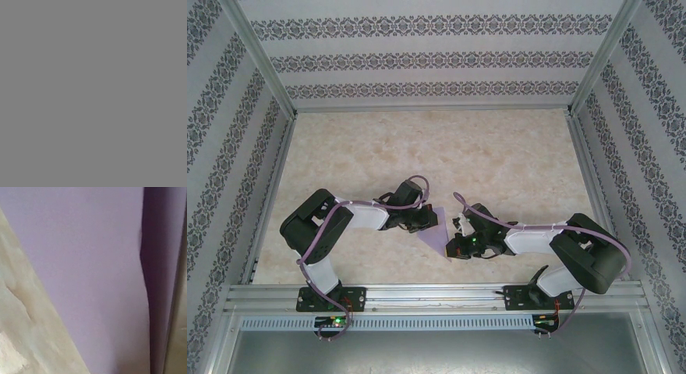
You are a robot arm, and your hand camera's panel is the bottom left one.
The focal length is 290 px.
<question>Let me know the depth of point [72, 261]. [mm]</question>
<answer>Roughly 92 millimetres</answer>
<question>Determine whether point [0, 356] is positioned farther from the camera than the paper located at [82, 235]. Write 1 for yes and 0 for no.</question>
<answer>1</answer>
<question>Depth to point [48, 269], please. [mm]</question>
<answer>Roughly 104 millimetres</answer>
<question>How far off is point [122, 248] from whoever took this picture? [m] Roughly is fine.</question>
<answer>Roughly 0.08 metres</answer>
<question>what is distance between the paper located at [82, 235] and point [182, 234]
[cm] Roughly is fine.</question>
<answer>Roughly 3 centimetres</answer>
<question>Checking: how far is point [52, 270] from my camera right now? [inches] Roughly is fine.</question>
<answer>Roughly 4 inches</answer>
